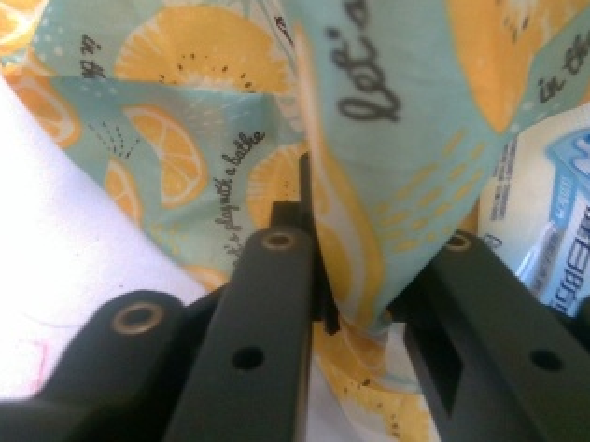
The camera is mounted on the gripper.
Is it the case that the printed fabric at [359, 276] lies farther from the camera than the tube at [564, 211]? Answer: no
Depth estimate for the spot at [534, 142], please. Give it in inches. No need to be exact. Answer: about 4 in
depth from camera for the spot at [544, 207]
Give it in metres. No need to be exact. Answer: about 0.11 m
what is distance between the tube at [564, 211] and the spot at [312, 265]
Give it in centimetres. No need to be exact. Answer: about 8 cm
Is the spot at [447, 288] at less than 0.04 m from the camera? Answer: no
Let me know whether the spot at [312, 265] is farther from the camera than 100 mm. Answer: no
